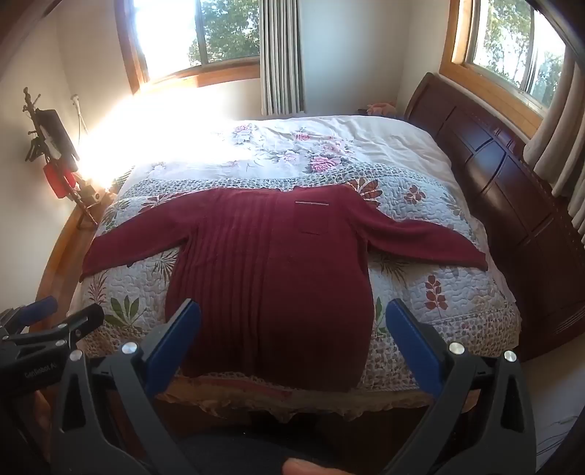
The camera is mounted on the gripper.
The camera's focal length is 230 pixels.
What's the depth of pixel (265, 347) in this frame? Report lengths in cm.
Looks like 40.9 cm.

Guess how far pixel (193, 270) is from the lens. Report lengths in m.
0.473 m, roughly.

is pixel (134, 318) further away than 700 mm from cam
no

